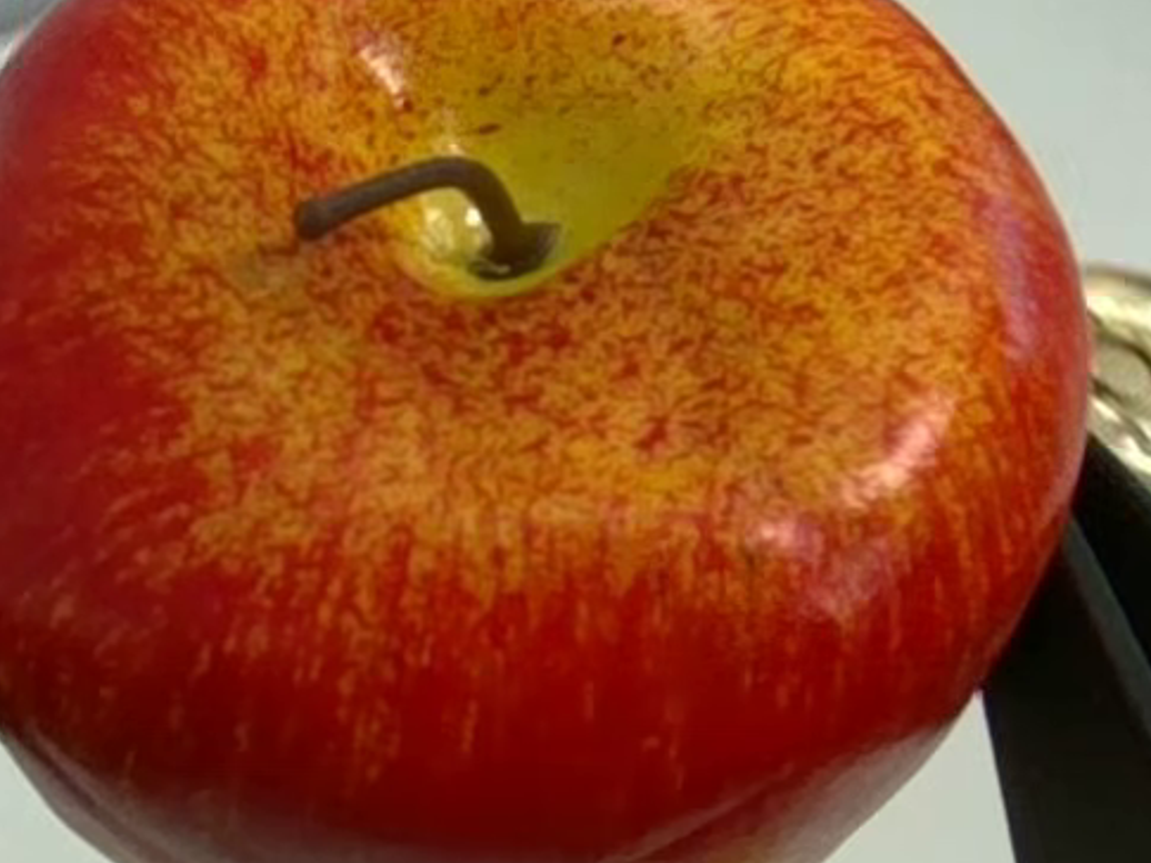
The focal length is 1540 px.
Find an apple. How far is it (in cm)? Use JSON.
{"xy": [490, 423], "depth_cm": 7.7}
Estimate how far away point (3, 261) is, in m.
0.086
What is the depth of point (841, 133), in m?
0.086
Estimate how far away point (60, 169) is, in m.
0.088
